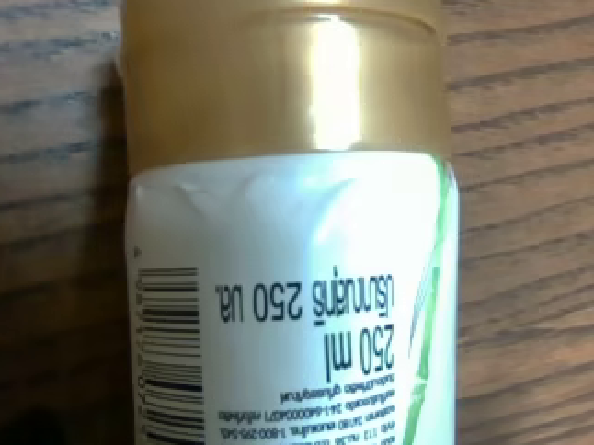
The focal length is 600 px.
Do you know how far the fingertips are from the white barcode label at <171, 429>?
(1) 2 cm
(2) 3 cm

(2) 3 cm

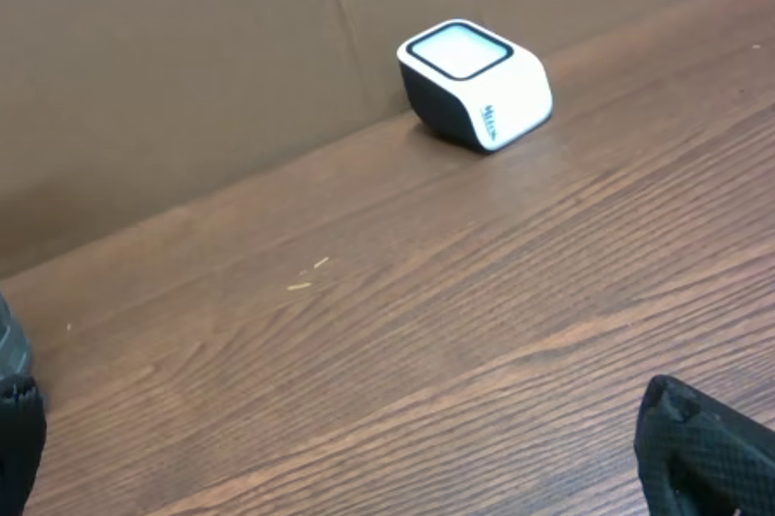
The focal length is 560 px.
Do you know how far the fingertips are from the small white barcode scanner at <473, 76>?
(1) 10 cm
(2) 43 cm
(3) 21 cm
(4) 5 cm

(2) 43 cm

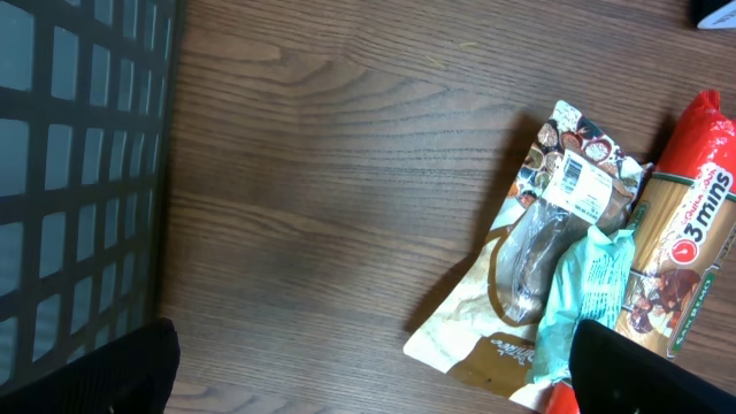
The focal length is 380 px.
Do you know how far the fingertips are from the teal packet at <593, 265>?
(1) 23 cm
(2) 14 cm
(3) 38 cm

(1) 23 cm

